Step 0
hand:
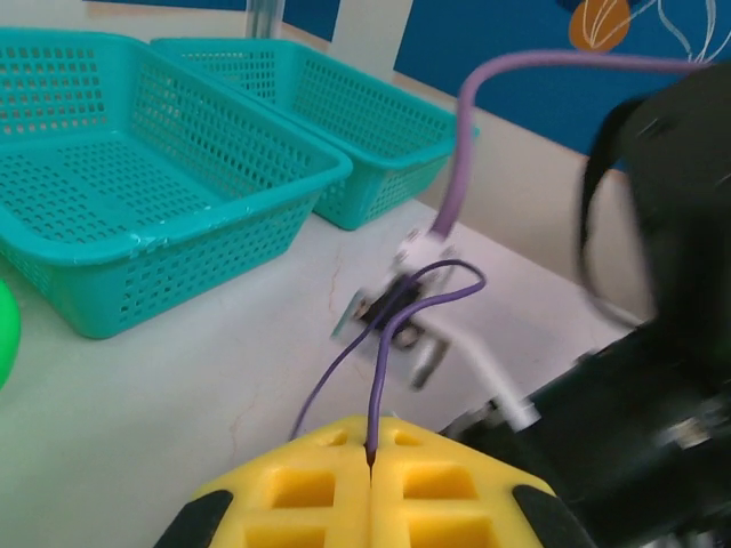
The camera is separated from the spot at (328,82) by 677 mm.
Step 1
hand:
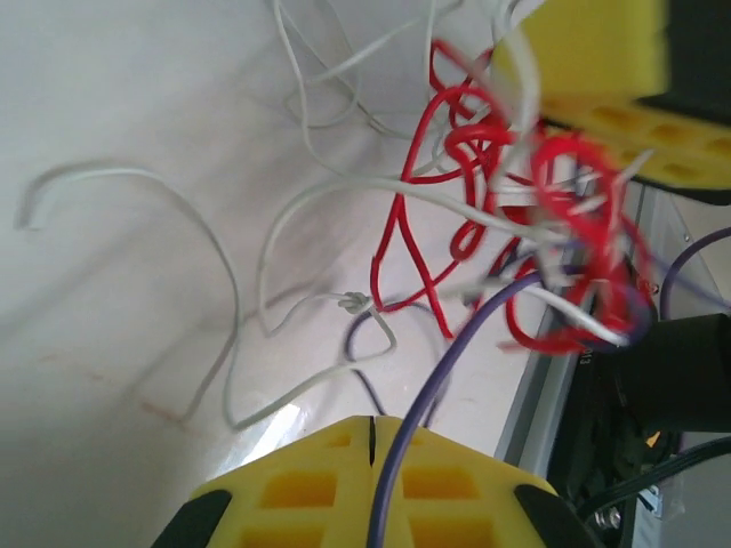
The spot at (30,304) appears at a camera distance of 99 mm.
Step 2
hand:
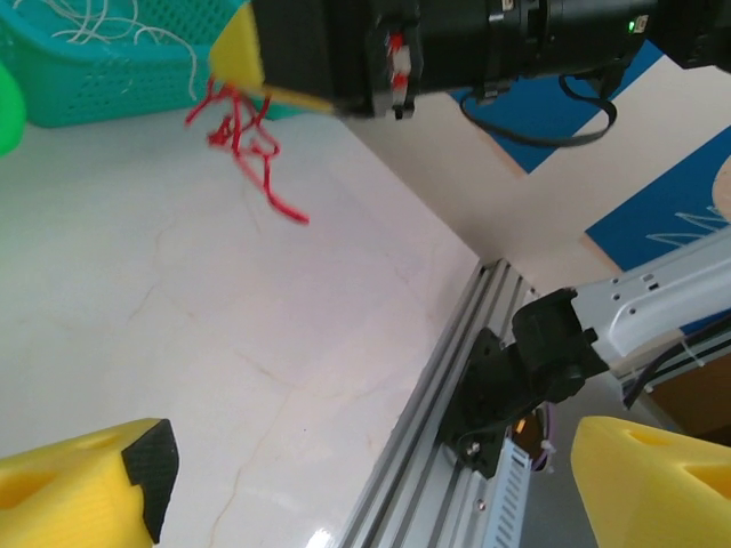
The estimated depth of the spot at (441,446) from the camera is 428 mm.
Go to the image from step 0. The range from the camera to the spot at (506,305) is 473 mm.
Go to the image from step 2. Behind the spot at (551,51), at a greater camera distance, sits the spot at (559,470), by 315 mm.
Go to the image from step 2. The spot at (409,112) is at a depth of 211 mm.
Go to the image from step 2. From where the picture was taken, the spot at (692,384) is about 671 mm away.
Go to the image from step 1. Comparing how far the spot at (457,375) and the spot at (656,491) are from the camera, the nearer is the spot at (457,375).
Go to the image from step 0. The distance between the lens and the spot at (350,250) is 474 mm.
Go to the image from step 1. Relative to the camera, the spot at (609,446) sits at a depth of 241 mm.
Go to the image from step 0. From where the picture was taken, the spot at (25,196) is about 391 mm away.
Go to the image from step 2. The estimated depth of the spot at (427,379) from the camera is 471 mm.
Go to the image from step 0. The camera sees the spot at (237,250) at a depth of 346 mm.
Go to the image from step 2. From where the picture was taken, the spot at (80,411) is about 269 mm away.
